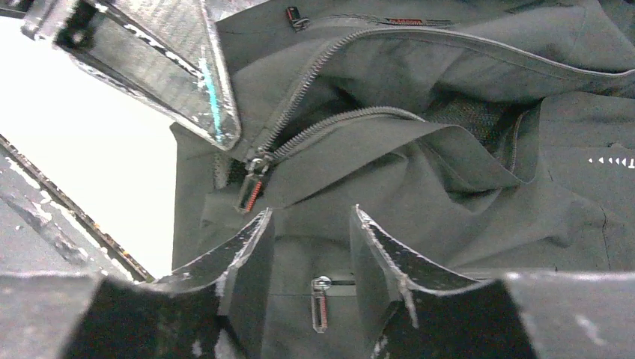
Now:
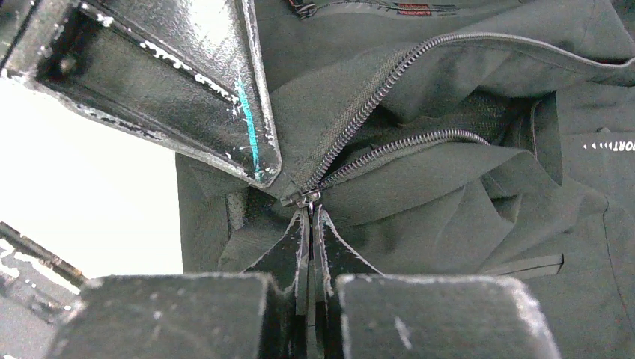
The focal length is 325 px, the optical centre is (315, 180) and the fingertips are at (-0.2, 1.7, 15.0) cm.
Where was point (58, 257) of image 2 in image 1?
[83, 213]
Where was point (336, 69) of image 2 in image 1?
[281, 56]
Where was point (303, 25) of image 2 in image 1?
[296, 35]
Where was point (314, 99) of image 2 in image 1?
[265, 80]
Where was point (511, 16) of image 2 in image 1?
[490, 25]
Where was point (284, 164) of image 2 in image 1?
[244, 132]
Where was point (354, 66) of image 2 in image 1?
[294, 54]
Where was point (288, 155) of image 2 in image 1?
[247, 124]
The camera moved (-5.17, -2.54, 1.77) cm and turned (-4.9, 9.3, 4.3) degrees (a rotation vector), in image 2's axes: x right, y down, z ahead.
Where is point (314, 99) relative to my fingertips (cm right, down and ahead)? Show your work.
Match in image 1: (265, 80)
Lens distortion: small
Without the rotation = (265, 80) rotated by (4.9, -9.3, -4.3) degrees = (197, 50)
Shift in x = 197 - 314 = -117 px
Pixels from centre = 197 - 315 = -118 px
Depth = (focal length * move right - pixels from centre * move ahead) / shift = (325 * (-5.17) - (-118) * 1.77) / (-117) = (-1680.25 - (-208.86)) / (-117) = -1471.39 / (-117) = 12.6 cm
Right of the camera = (x - centre x) * depth / focal length = (314 - 315) * 12.6 / 325 = 0.0 cm
Down from the camera = (y - centre y) * depth / focal length = (99 - 180) * 12.6 / 325 = -3.1 cm
Offset = (right, down, depth) - fingertips = (0.0, -3.1, 12.6) - (-0.2, 1.7, 15.0) = (0.2, -4.8, -2.4) cm
Between the fingers? no
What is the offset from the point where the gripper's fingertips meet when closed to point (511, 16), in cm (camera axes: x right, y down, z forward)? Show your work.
Match in image 1: (490, 25)
Lens distortion: small
Without the rotation = (490, 25) rotated by (4.9, -9.3, -4.3) degrees = (421, -9)
Shift in x = 421 - 511 = -90 px
Pixels from centre = 421 - 315 = 106 px
Depth = (focal length * move right - pixels from centre * move ahead) / shift = (325 * (-5.17) - 106 * 1.77) / (-90) = (-1680.25 - 187.62) / (-90) = -1867.87 / (-90) = 20.8 cm
Right of the camera ~ 12.7 cm
Down from the camera ~ -10.7 cm
Offset = (right, down, depth) - fingertips = (12.7, -10.7, 20.8) - (-0.2, 1.7, 15.0) = (12.9, -12.4, 5.8) cm
Between the fingers? no
